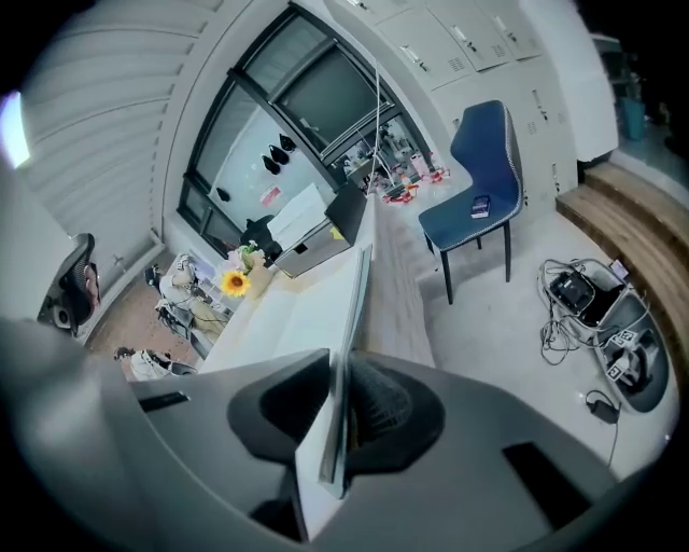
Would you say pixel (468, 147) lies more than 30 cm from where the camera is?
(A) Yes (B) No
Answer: A
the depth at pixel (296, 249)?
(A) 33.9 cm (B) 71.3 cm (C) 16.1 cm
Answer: A
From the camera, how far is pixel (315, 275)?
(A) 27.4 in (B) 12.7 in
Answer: B
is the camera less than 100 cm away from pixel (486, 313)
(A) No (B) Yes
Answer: B
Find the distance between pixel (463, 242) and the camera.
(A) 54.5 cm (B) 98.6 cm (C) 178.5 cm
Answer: A
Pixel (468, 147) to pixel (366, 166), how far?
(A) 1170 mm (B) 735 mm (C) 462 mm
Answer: A
